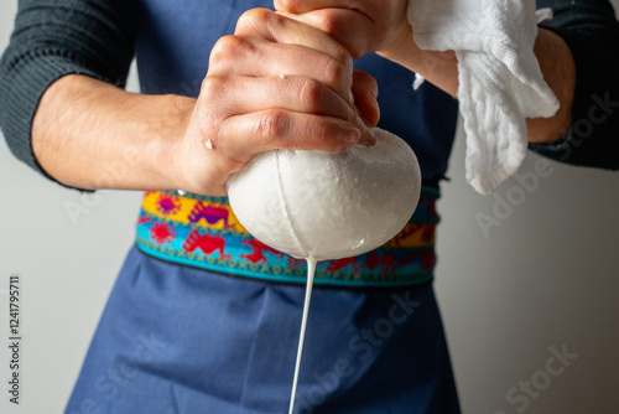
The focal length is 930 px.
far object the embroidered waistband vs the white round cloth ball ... the embroidered waistband
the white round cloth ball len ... 132mm
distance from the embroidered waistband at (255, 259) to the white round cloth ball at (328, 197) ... 281mm
